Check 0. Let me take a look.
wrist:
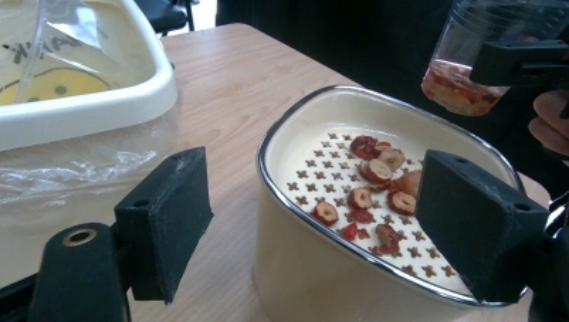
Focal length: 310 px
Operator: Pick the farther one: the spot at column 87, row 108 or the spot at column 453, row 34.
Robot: The spot at column 453, row 34.
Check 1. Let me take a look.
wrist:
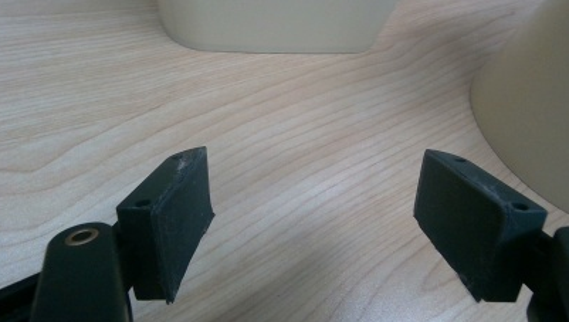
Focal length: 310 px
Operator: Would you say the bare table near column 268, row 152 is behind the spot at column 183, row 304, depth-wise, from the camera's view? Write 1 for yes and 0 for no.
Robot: 1
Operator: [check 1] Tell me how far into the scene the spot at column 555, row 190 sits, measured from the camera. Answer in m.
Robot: Approximately 0.159 metres.
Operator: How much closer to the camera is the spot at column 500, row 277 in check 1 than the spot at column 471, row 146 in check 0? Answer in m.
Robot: 0.141 metres.
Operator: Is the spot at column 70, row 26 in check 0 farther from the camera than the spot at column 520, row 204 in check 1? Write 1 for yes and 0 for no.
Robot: 1
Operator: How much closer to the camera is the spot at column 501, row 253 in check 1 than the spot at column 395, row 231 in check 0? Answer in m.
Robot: 0.099 metres.
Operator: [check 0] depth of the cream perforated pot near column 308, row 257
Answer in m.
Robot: Approximately 0.152 metres.
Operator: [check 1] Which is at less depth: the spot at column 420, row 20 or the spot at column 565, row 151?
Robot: The spot at column 565, row 151.
